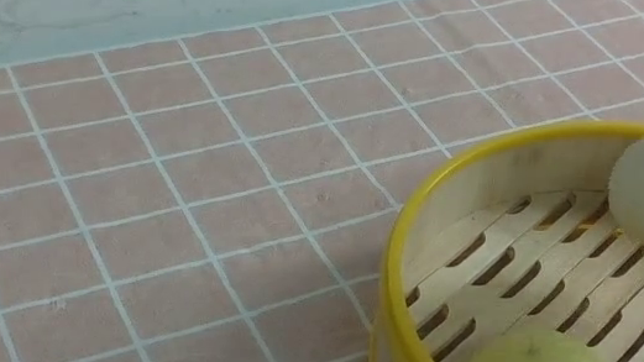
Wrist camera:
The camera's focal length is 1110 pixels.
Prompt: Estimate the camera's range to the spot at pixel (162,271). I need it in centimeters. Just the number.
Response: 48.3

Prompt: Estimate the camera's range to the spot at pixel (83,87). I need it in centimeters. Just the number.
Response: 58.3

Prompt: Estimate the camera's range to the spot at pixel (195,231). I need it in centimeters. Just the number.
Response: 50.4

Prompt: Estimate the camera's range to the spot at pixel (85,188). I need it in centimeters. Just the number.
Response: 52.1

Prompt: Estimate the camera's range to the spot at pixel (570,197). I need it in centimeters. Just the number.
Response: 50.4

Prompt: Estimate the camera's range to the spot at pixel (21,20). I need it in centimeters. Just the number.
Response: 64.6

